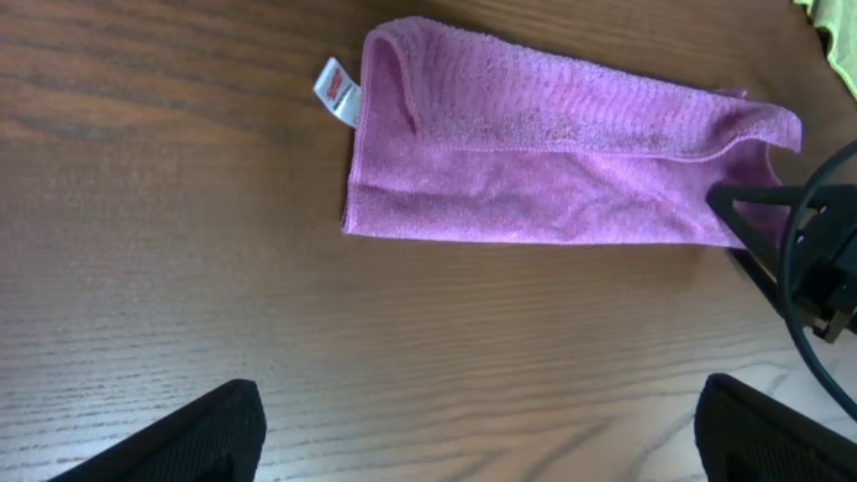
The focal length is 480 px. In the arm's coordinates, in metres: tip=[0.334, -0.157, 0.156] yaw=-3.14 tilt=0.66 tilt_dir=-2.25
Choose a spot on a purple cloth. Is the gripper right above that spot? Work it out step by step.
Purple cloth: pixel (527, 145)
Spot straight below the gripper: (326, 308)
Offset right in the picture ≈ 0.106 m
Offset up in the picture ≈ 0.092 m
Picture right, in the arm's axes = (cos(yaw), sin(yaw)) = (cos(-3.14), sin(-3.14)) = (-1.000, -0.002)
Picture up, in the arm's axes = (-sin(yaw), cos(yaw)) = (0.002, -1.000)
Move = offset right * picture right + offset up * picture up = 0.106 * (-1.000, -0.002) + 0.092 * (0.002, -1.000) = (-0.106, -0.092) m
Target = tip + move = (0.334, -0.157) + (-0.106, -0.092) = (0.228, -0.249) m
Distance to move = sqrt((-0.106)^2 + (-0.092)^2) = 0.140 m
Lined up (within 0.02 m)? 0.140 >= 0.02, so no
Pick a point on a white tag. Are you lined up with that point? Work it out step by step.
White tag: pixel (339, 94)
Spot straight below the gripper: (326, 308)
Offset right in the picture ≈ 0.002 m
Offset up in the picture ≈ 0.111 m
Picture right, in the arm's axes = (cos(yaw), sin(yaw)) = (cos(-3.14), sin(-3.14)) = (-1.000, -0.002)
Picture up, in the arm's axes = (-sin(yaw), cos(yaw)) = (0.002, -1.000)
Move = offset right * picture right + offset up * picture up = 0.002 * (-1.000, -0.002) + 0.111 * (0.002, -1.000) = (-0.002, -0.111) m
Target = tip + move = (0.334, -0.157) + (-0.002, -0.111) = (0.332, -0.268) m
Distance to move = sqrt((-0.002)^2 + (-0.111)^2) = 0.111 m
Lined up (within 0.02 m)? 0.111 >= 0.02, so no
